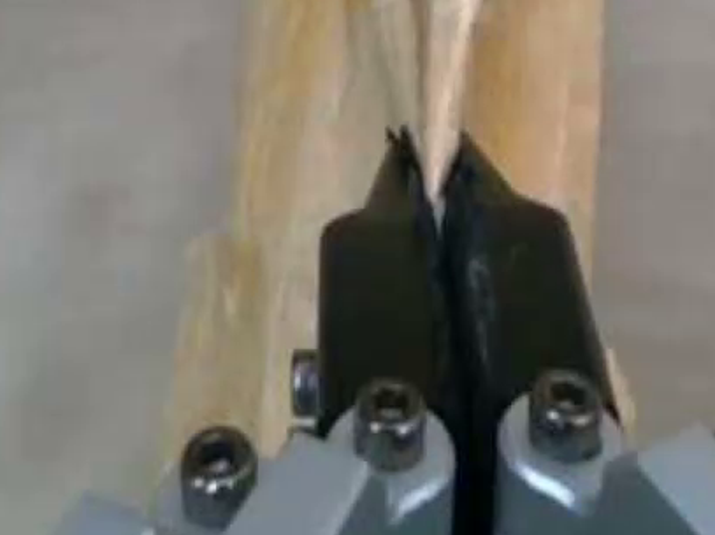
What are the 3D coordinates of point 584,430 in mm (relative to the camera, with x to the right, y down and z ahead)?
(25, 13, 94)

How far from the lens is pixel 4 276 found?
26.9 cm

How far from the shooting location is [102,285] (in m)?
0.268

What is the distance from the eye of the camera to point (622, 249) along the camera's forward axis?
0.268 meters

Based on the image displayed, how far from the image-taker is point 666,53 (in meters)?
0.284

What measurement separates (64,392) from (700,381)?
19.2 centimetres

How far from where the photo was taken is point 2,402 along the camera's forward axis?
260 millimetres

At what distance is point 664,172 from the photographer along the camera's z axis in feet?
0.899

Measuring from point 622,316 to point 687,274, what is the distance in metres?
0.024

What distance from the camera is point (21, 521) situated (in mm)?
251

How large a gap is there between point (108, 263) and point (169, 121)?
0.041m

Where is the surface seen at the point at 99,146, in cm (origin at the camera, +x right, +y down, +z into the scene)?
(-8.5, -3.0, 27.9)

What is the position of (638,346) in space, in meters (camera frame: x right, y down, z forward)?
(0.085, 0.018, 0.261)

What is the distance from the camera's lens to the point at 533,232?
0.395ft

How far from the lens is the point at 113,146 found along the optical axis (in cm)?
27.9
